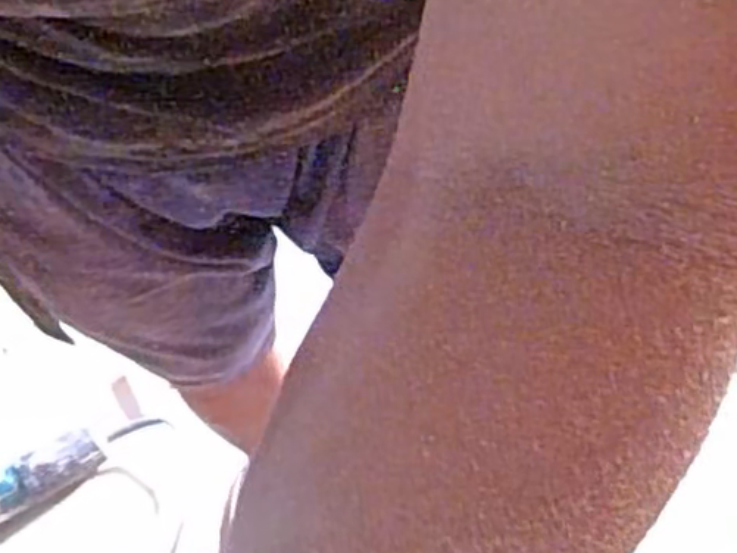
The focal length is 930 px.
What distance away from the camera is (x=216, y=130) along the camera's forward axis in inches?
18.16

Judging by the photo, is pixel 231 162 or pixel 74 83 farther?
pixel 231 162

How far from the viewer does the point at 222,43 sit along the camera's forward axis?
397 mm

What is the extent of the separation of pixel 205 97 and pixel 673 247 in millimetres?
308

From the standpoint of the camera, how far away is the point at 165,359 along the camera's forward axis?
702 millimetres

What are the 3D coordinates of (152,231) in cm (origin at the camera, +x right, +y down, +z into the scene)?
(-12.4, -2.6, 56.3)

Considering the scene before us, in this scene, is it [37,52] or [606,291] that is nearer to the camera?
[606,291]

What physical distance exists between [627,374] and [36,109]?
0.35 meters

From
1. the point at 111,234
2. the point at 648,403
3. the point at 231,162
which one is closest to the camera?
the point at 648,403

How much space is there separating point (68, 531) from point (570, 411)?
111.2 centimetres

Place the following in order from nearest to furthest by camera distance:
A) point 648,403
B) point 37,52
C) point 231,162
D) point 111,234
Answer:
point 648,403 → point 37,52 → point 231,162 → point 111,234

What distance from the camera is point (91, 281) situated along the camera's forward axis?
58.8 cm

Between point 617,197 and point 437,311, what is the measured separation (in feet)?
0.13

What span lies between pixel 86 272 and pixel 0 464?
67.2 centimetres

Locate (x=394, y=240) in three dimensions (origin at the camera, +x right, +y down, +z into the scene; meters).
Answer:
(0.006, -0.007, 0.191)

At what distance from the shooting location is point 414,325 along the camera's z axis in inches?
7.01

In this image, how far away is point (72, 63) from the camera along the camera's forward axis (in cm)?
40.1

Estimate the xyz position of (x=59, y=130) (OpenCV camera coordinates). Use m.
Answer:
(-0.141, -0.067, 0.453)

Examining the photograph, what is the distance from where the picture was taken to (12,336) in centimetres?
133.7

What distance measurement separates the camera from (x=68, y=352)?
128.3cm

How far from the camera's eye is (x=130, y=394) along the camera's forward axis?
4.099 feet

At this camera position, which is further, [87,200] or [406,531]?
[87,200]
